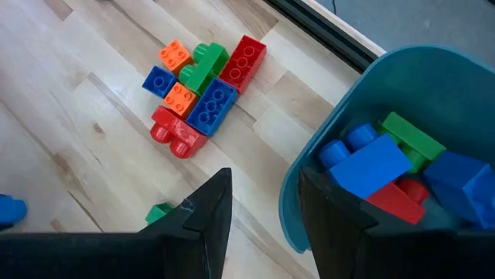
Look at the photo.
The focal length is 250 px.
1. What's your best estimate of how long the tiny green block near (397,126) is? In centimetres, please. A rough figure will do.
Approx. 6 centimetres.
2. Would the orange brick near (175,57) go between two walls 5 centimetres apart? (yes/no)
Yes.
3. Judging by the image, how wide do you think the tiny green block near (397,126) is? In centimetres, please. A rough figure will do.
Approx. 2 centimetres.
